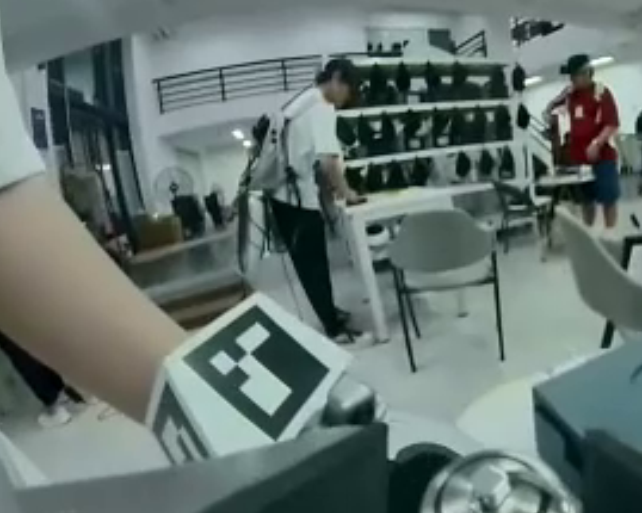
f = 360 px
So how far away from us is the spot at 552,239 in this picture, in m? Answer: 3.03 meters
Is it the spot at 433,299 or the spot at 440,5 that's farther from the camera? Answer: the spot at 440,5
How much distance separates the camera from the spot at 316,246, in m? Answer: 2.22 meters
